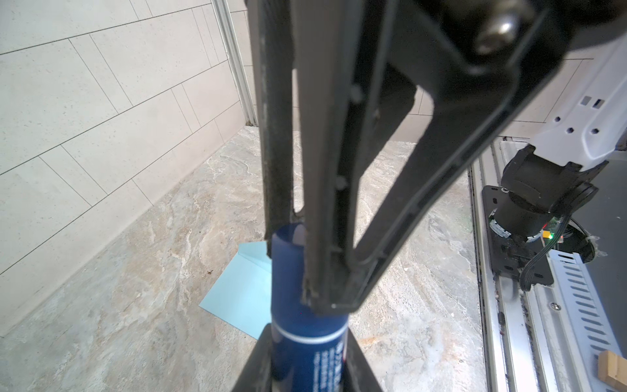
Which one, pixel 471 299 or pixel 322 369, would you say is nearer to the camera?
pixel 322 369

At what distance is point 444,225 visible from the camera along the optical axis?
0.421 m

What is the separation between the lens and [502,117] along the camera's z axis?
0.172 ft

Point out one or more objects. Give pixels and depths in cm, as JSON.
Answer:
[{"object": "dark blue glue stick", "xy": [305, 356], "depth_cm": 6.4}]

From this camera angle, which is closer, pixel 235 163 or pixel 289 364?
pixel 289 364

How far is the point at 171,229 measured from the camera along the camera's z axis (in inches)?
19.95

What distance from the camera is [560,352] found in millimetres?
271

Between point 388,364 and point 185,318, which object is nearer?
point 388,364

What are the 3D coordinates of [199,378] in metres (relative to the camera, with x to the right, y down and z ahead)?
(-0.142, 0.220, 0.303)

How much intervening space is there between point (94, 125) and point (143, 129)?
0.097 metres

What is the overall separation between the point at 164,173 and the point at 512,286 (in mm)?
789

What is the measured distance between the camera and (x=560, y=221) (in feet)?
1.171

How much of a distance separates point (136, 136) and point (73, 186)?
0.162 meters

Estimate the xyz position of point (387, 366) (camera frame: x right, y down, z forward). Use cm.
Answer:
(11.2, 19.2, 28.5)

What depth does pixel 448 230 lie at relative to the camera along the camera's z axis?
413 millimetres

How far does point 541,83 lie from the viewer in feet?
0.164

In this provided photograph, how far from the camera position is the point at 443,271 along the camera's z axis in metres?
0.360

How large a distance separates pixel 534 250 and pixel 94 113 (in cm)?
85.2
